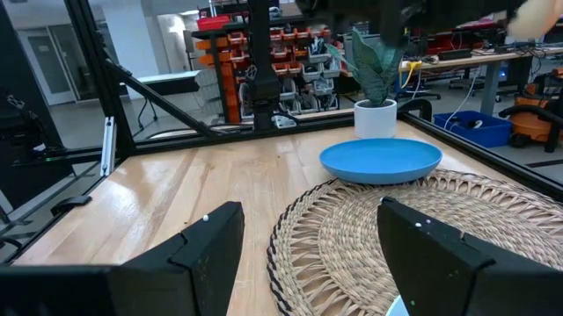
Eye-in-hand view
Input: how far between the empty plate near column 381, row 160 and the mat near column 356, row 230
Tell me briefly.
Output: That's roughly 7.9 inches.
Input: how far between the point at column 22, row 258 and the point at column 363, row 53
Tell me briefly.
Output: That's roughly 25.6 inches.
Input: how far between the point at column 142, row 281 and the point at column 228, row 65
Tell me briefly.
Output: That's roughly 104.1 inches.
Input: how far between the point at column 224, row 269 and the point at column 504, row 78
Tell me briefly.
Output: That's roughly 179.9 inches.
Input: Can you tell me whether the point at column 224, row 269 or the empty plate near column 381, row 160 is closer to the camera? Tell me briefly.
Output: Looks like the point at column 224, row 269.
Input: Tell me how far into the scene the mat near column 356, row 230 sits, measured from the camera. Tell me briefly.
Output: Roughly 13.9 inches.
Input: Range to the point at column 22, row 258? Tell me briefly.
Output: Approximately 15.0 inches.
